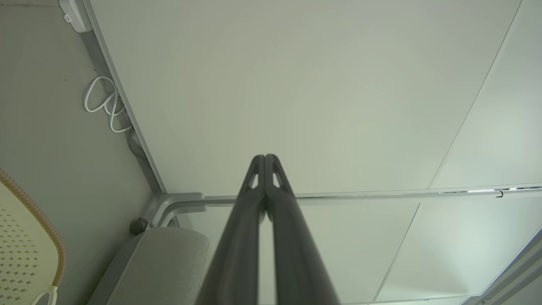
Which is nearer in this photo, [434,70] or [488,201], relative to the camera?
[434,70]

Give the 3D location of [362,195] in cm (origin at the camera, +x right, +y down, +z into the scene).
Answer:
(40.0, 21.7, 90.5)

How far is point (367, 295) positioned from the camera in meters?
1.409

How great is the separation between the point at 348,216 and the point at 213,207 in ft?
2.095

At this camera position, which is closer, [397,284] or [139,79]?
[139,79]

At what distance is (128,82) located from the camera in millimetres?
646

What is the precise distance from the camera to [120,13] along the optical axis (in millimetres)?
542

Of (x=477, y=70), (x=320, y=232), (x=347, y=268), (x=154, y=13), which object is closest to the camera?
(x=154, y=13)

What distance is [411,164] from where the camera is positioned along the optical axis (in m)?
0.819

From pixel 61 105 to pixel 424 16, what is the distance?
101.1cm

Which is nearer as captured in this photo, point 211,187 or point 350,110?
point 350,110

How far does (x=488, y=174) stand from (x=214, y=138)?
1.157 m

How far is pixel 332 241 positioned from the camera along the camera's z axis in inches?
42.46

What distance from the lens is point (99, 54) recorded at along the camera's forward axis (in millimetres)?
653

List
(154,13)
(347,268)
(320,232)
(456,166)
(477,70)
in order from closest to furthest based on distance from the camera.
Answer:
(154,13) → (477,70) → (456,166) → (320,232) → (347,268)

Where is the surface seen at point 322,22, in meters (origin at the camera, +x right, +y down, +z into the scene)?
(0.139, -0.340, 0.562)

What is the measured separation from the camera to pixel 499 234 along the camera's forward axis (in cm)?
101.5

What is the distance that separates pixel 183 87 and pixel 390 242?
122.4 centimetres

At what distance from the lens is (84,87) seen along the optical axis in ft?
1.963

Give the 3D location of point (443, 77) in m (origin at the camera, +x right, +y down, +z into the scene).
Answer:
(0.541, -0.217, 0.631)

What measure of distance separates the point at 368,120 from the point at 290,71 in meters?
0.323

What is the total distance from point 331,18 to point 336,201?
70.5cm

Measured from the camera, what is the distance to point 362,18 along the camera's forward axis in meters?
0.555
